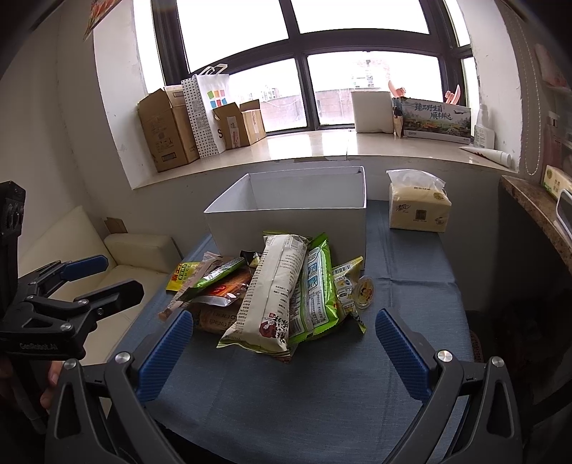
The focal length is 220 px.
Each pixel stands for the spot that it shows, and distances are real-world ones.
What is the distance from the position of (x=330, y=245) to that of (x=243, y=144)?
742 mm

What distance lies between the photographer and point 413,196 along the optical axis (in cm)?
38.2

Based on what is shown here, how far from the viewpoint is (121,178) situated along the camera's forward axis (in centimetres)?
79.8

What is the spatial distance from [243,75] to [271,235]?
1064 millimetres

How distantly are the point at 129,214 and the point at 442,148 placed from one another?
1.374 meters

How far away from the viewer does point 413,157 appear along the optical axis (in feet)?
1.457

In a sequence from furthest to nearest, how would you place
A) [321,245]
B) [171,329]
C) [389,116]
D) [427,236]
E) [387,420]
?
1. [389,116]
2. [427,236]
3. [321,245]
4. [387,420]
5. [171,329]

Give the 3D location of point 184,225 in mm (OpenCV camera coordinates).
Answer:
(-399, -90, 839)

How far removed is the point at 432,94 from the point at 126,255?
1800 mm

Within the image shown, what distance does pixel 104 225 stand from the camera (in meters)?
1.092

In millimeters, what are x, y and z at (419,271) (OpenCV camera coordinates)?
(237, 43, 325)

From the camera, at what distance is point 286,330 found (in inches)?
8.68

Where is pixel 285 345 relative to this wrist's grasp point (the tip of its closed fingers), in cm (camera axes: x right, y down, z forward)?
(0.2, 6.3, 7.7)

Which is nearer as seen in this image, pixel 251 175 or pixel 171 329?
pixel 171 329

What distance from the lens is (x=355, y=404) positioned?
0.192 meters

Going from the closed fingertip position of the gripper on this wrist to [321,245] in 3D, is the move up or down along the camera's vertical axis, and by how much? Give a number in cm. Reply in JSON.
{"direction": "up", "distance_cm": 3.9}

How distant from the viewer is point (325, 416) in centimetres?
18.8

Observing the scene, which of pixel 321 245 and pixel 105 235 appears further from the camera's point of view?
pixel 105 235

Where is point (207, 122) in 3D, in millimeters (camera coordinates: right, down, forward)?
(-320, -539, 799)

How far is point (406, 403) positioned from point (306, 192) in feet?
1.549

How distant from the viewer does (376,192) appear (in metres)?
0.534

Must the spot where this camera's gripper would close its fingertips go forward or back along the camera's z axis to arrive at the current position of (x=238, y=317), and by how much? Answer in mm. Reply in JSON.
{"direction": "forward", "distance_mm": 90}

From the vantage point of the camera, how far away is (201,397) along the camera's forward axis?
0.739ft

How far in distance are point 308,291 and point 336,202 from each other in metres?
0.314

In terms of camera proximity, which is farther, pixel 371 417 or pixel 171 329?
pixel 371 417

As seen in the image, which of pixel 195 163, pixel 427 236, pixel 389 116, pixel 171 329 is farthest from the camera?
pixel 195 163

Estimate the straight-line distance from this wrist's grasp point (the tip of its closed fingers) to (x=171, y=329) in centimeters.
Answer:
6.7
